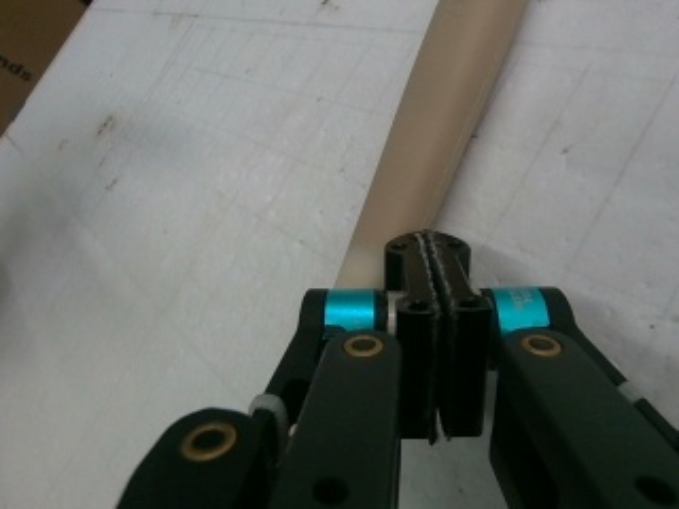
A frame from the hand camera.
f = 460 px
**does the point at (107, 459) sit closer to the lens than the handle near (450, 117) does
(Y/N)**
N

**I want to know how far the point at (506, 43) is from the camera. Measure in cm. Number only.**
12.0

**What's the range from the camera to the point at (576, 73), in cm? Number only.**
10.9

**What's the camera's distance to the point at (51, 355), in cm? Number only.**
21.0

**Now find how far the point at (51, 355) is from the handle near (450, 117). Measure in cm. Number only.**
20.0

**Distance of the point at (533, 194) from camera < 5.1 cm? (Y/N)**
N

